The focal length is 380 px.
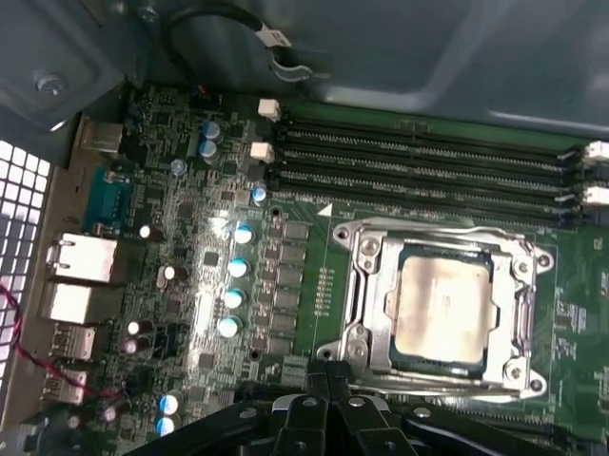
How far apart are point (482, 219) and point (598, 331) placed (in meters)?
0.07

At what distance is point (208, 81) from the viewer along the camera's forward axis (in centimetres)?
18.3

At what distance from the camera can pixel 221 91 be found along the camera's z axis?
19.0cm

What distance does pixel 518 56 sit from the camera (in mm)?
137

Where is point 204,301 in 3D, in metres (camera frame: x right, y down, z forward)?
(-0.046, 0.032, 0.176)

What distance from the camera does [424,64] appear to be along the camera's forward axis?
15.3 cm

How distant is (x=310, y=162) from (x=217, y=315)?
3.32 inches

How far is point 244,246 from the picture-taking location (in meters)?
0.18

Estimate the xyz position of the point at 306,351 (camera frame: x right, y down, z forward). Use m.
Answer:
(0.002, 0.054, 0.172)

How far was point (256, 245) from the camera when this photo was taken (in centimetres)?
17.9

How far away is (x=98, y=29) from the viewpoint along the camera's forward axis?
120 mm

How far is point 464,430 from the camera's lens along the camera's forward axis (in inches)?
4.05

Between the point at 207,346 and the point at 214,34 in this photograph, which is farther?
the point at 207,346

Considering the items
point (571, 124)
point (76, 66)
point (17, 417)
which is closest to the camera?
point (76, 66)

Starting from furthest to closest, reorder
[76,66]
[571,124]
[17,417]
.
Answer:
[571,124] > [17,417] > [76,66]

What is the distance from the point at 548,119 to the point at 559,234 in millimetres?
55

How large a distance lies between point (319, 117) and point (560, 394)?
17.1 centimetres

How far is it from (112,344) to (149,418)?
3.8cm

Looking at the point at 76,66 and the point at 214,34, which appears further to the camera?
the point at 214,34

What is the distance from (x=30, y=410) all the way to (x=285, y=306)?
0.11 metres

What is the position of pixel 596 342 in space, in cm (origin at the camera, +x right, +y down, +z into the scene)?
(13.5, 5.0, 17.2)

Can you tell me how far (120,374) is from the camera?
0.17 metres

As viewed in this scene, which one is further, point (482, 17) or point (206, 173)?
point (206, 173)
